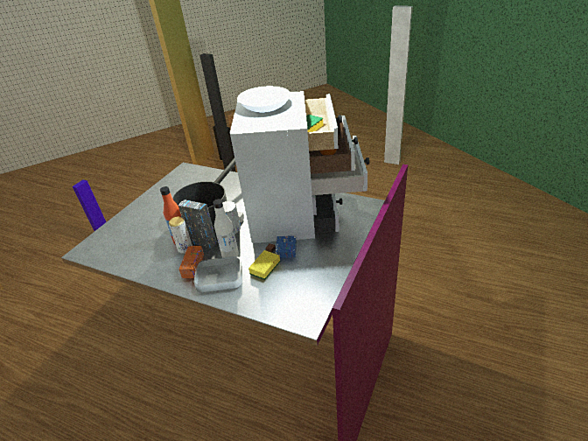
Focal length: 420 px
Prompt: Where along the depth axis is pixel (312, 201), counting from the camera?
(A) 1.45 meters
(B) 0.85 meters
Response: A

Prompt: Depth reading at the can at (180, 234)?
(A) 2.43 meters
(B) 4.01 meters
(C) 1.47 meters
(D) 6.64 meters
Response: C

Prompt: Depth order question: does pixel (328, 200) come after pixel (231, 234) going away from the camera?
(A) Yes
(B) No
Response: A

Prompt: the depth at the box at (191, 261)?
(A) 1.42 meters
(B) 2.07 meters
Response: A

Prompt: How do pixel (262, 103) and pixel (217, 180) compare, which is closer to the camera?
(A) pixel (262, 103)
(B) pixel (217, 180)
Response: A

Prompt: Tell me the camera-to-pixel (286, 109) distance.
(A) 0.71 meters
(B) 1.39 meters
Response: B

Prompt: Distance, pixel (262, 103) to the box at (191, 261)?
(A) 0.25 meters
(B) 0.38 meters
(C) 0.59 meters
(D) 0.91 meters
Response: C

